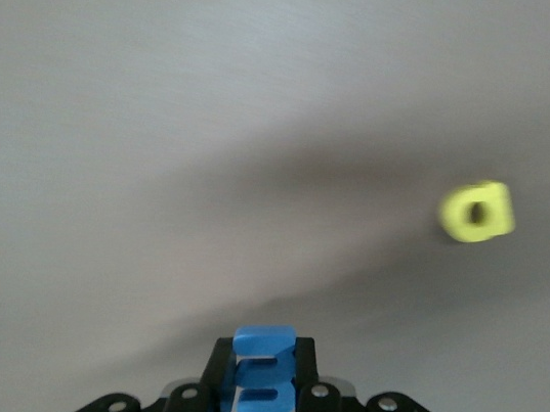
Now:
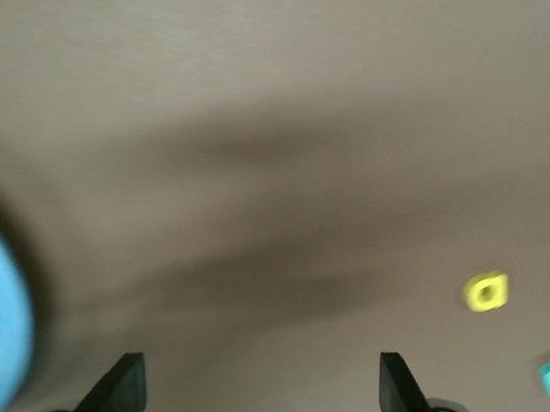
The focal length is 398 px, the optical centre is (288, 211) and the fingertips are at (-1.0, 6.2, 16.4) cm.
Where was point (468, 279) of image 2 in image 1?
[443, 194]
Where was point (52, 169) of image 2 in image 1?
out of view
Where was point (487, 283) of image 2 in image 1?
[475, 199]
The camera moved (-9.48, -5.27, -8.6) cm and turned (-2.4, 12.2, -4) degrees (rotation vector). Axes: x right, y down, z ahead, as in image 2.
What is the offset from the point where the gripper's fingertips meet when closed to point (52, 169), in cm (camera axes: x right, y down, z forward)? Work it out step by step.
Match in image 1: out of view, so can't triangulate
Depth by eye ≈ 20.9 cm
Right of the camera = (x − centre x) × depth ÷ focal length = (52 − 288) × 20.9 ÷ 398 = -12.4 cm
Down from the camera = (y − centre y) × depth ÷ focal length = (169 − 211) × 20.9 ÷ 398 = -2.2 cm
From the fingertips = (right, down, depth) − fingertips = (-12.4, -2.2, 20.9) − (-1.0, 6.2, 16.4) = (-11.4, -8.4, 4.5) cm
Would closing now pinch that exact spot? no
